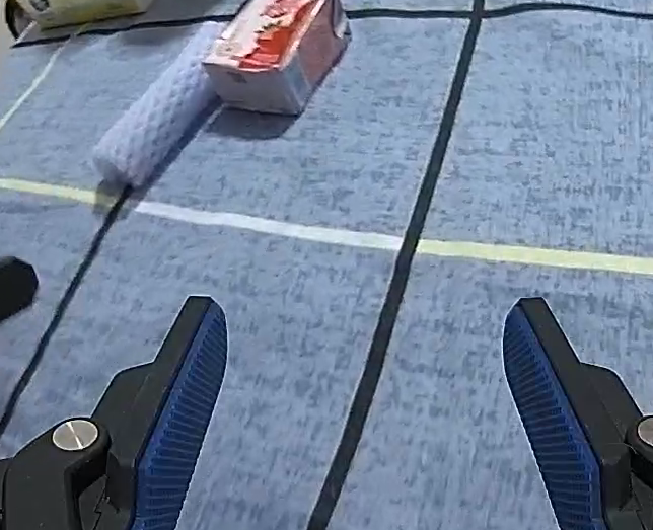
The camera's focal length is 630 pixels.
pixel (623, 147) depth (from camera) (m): 0.244
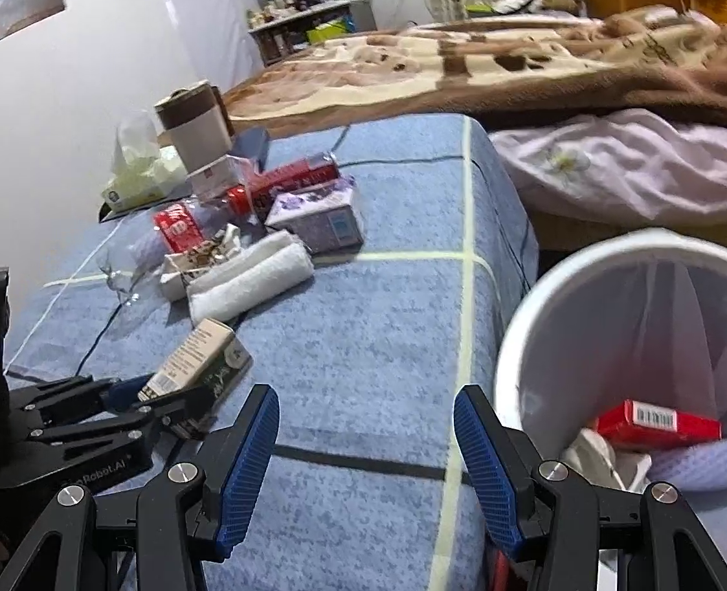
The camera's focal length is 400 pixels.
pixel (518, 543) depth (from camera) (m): 0.063
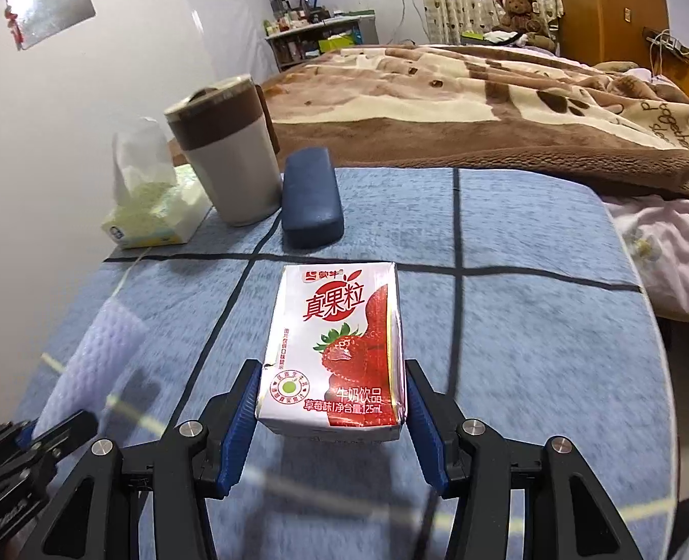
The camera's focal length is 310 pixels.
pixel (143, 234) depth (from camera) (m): 0.312
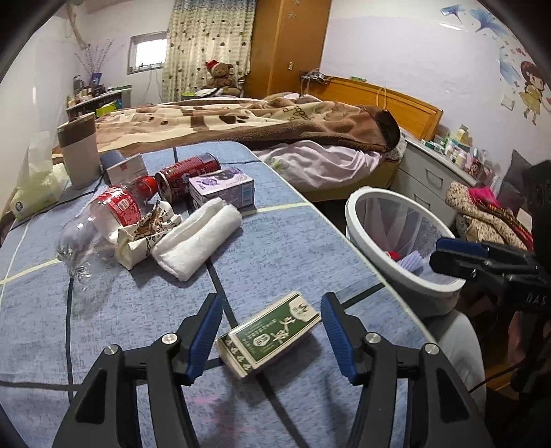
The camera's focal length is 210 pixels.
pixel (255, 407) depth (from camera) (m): 0.112
